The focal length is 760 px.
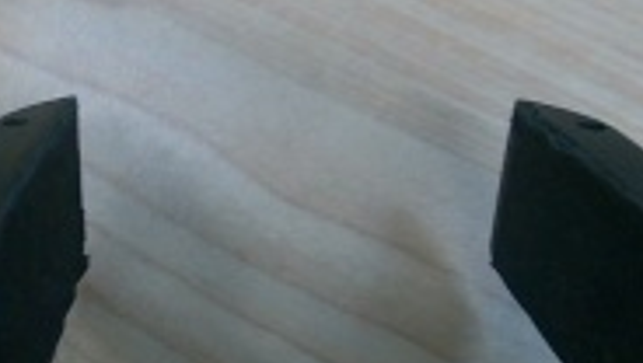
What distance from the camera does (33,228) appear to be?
0.073 metres

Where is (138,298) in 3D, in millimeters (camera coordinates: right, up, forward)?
(-27, -17, 109)

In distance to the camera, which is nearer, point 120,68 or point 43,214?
point 43,214

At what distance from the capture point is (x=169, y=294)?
110 millimetres

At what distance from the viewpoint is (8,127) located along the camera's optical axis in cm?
8.2

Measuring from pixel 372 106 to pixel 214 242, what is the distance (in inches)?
1.37

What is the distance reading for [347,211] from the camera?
0.119 metres

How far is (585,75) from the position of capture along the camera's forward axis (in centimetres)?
13.6

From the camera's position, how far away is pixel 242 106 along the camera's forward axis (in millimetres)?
122

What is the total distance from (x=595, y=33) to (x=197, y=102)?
7.1cm

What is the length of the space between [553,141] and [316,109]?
0.150ft

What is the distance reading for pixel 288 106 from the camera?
124 mm

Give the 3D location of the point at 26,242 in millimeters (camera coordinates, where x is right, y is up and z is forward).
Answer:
(-29, -6, 71)

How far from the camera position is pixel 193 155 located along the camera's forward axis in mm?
118

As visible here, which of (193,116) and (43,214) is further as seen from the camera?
(193,116)

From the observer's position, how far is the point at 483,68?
0.133m

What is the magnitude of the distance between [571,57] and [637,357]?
0.073 meters

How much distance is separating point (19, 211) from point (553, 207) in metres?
0.057

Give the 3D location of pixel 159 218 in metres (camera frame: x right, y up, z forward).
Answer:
(-0.025, -0.005, 0.113)
